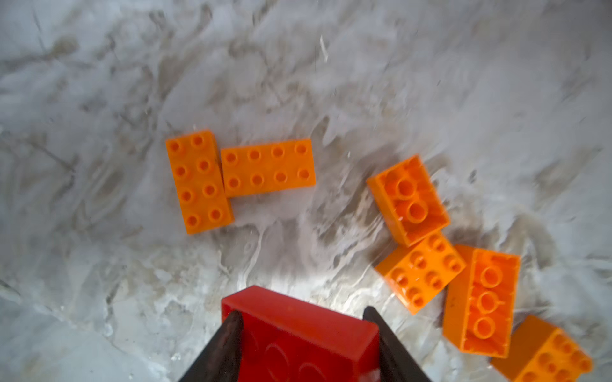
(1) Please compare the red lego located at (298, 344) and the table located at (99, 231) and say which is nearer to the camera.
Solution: the red lego
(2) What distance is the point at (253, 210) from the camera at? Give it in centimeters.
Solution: 15.8 cm
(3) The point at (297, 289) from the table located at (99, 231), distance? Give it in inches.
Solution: 5.9 in
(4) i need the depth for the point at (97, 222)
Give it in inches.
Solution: 6.1 in
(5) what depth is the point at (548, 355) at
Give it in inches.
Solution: 5.7 in
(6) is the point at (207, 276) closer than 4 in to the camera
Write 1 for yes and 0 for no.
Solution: 0
